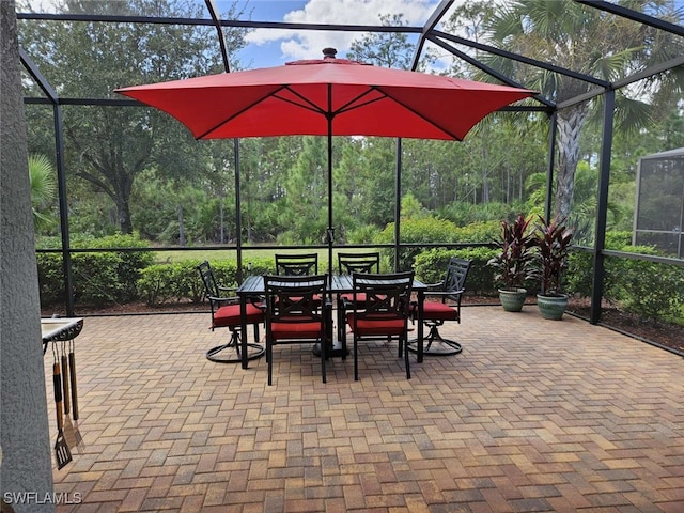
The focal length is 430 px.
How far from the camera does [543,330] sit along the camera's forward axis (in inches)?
192

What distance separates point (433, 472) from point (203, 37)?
293 inches

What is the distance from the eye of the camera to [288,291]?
326cm

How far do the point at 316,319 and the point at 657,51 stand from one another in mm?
5098

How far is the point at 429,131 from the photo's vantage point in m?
4.34

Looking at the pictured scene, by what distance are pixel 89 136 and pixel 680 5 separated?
7.82m

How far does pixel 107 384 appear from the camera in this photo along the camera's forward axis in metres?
3.34

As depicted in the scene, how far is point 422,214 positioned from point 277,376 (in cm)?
459

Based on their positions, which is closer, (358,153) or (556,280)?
(556,280)

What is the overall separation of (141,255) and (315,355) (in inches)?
132

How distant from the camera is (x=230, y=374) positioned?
355 cm

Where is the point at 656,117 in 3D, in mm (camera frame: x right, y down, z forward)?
(3313, -1468, 4500)

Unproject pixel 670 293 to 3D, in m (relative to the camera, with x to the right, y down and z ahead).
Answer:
(3.41, 0.38, 4.44)

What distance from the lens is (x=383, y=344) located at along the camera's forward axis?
4410mm

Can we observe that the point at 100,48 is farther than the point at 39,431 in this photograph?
Yes

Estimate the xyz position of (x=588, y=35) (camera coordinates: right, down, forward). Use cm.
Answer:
(336, -301, 583)

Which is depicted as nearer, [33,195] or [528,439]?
[528,439]

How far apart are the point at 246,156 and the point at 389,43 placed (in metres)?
3.33

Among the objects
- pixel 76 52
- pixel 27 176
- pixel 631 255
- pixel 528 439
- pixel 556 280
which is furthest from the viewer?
pixel 76 52

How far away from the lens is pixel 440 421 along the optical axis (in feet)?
9.00

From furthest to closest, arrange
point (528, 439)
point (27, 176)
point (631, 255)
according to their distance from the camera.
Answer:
point (631, 255) → point (528, 439) → point (27, 176)

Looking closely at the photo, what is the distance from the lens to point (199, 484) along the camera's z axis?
83.0 inches

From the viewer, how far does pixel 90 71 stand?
665 centimetres
